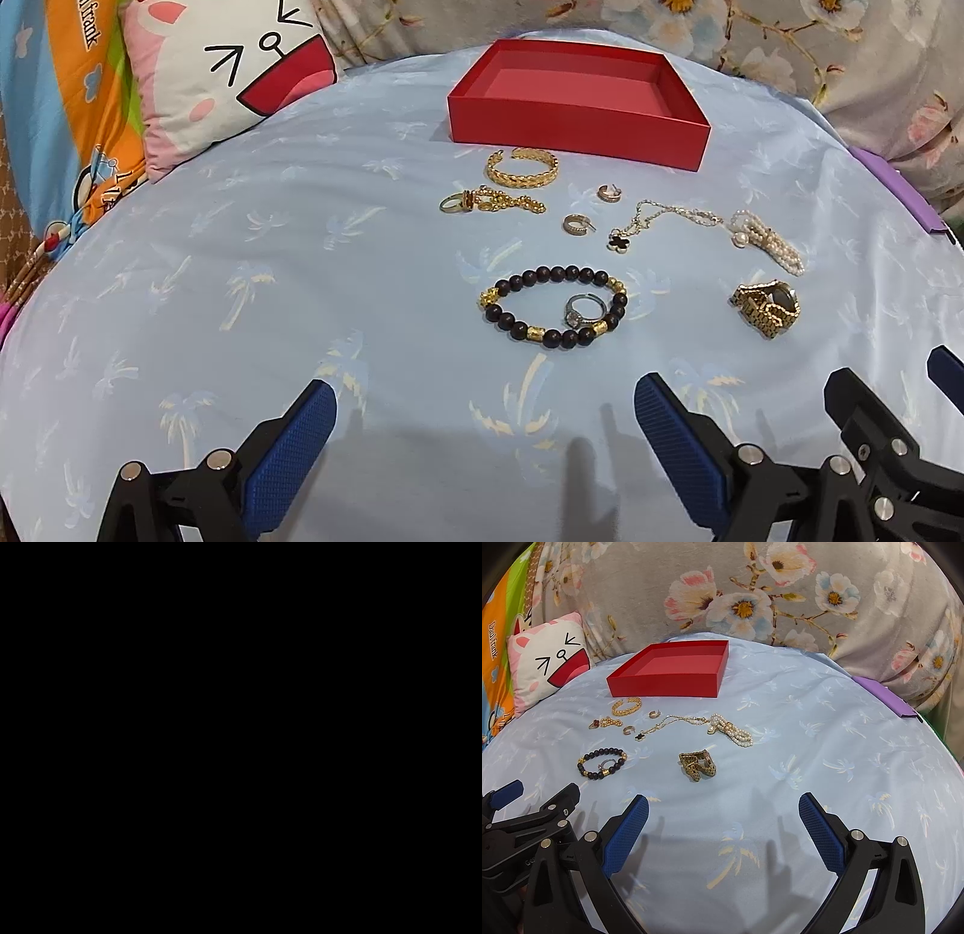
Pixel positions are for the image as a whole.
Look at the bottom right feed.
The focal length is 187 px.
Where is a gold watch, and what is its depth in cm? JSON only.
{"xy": [697, 765], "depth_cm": 19.0}
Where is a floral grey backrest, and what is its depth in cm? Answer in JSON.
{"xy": [753, 596], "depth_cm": 43.5}
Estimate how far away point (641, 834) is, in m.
0.137
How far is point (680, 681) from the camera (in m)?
0.319
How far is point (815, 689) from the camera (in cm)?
38.2
